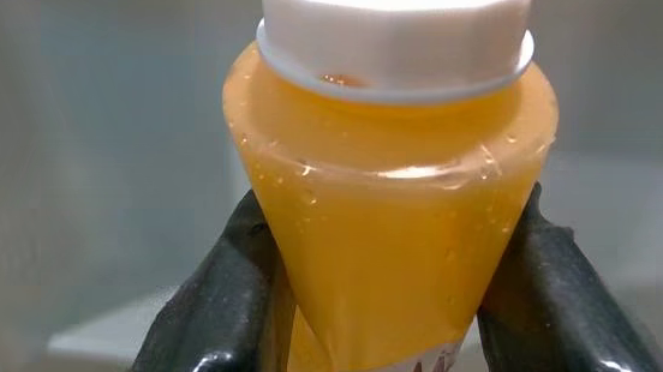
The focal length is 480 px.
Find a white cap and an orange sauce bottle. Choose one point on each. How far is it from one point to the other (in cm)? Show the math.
White cap: pixel (396, 11), depth ≈ 5.3 cm
Orange sauce bottle: pixel (390, 225), depth ≈ 5.7 cm
Difference in the image plane ≈ 2.4 cm
Depth difference = 5.7 - 5.3 = 0.4 cm
Distance = √(difference in the image plane² + depth difference²) = √(2.4² + 0.4²) = 2.4 cm
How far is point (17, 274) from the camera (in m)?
0.22
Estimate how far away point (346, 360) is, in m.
0.08
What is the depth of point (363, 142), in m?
0.06
